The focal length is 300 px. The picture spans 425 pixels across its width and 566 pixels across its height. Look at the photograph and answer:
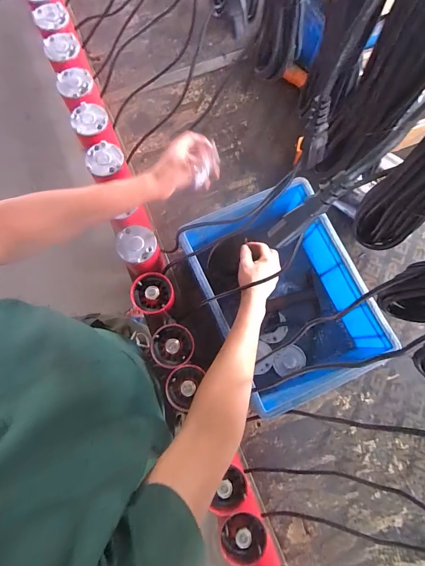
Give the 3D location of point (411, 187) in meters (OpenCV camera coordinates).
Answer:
(0.186, -0.089, 0.281)

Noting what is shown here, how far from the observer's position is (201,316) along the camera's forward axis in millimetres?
728

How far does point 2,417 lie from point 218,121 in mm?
831

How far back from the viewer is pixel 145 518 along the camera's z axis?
25.6 centimetres

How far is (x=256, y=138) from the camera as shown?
0.83m

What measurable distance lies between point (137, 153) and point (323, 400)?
2.590ft

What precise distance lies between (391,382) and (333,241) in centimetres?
37.1

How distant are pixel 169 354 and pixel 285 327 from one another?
0.28m

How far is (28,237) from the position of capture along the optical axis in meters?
0.43

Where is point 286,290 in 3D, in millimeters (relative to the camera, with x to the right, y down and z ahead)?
(178, 19, 720)

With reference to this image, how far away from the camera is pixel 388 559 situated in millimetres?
642

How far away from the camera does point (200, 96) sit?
0.86 meters

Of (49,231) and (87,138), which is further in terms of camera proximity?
(87,138)

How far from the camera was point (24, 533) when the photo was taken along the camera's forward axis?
19.6 centimetres

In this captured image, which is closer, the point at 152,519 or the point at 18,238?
the point at 152,519

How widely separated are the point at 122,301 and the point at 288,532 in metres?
1.15

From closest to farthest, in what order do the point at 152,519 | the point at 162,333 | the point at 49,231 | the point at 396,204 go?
the point at 152,519 < the point at 396,204 < the point at 49,231 < the point at 162,333

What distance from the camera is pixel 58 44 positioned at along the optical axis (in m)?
0.68

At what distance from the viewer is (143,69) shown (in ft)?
2.79

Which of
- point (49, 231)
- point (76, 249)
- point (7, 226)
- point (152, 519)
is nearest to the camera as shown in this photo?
point (152, 519)

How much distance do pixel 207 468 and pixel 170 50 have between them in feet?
3.43

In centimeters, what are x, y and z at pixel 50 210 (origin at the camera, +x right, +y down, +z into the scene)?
(-23.8, -10.6, 44.2)

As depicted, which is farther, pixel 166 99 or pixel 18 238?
pixel 166 99
